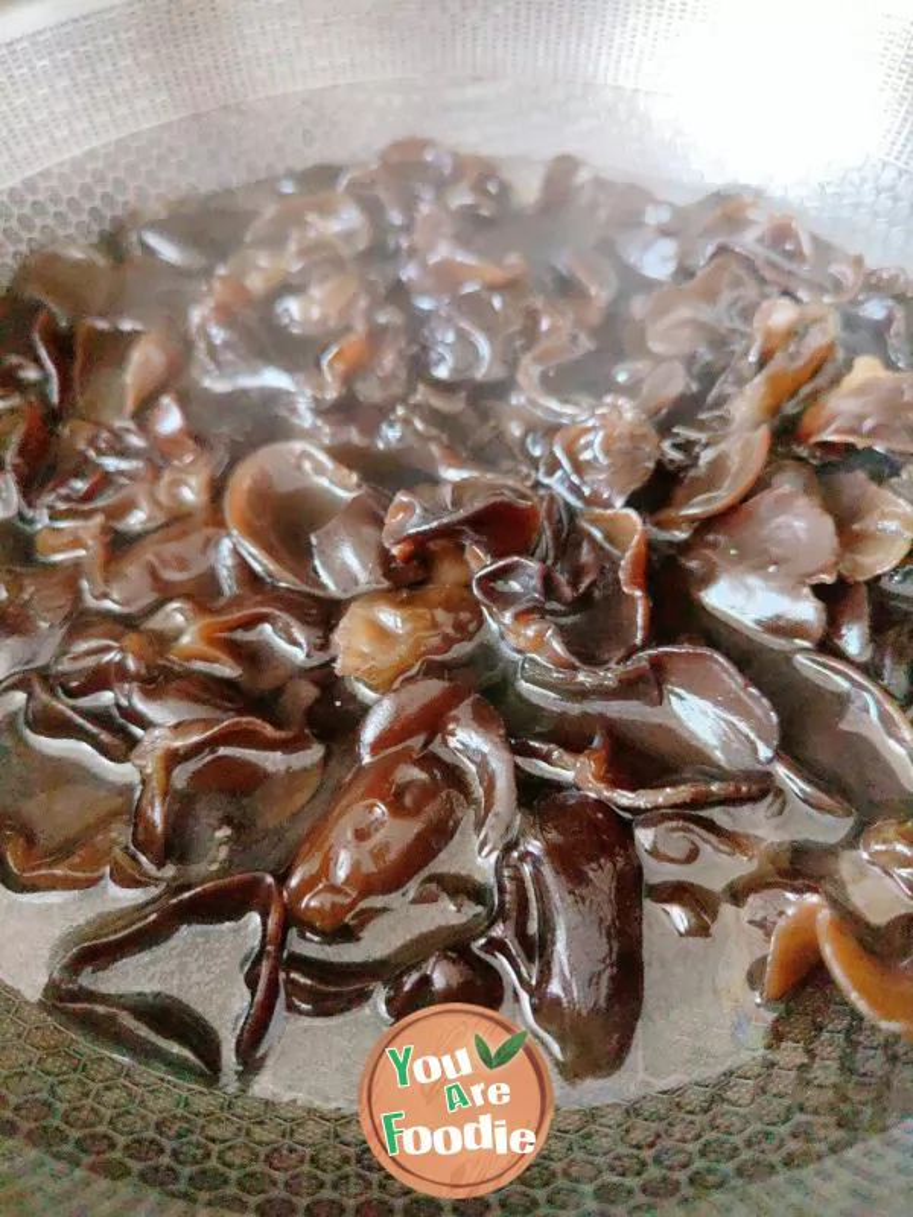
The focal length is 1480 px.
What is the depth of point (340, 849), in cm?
25.4
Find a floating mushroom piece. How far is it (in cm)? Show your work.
Location: (574, 931)
Edge pixels: (562, 794), (586, 1074)
Apparent size = √((586 - 562)² + (1074 - 794)²) = 281 px
Physical size ≈ 4.8 cm
Distance = focal length · physical size / apparent size = 1480 · 4.8 / 281 = 25.3 cm
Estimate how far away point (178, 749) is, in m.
0.26
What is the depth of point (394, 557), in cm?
28.1
